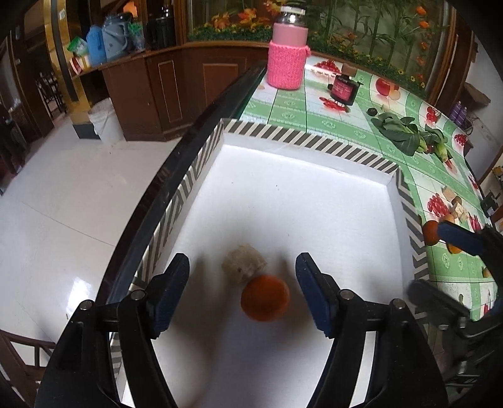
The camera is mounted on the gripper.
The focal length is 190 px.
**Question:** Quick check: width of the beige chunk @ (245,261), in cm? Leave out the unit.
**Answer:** 2.6

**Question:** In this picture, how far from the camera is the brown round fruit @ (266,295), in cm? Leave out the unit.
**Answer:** 11.5

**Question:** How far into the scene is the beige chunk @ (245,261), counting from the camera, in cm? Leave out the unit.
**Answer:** 12.3

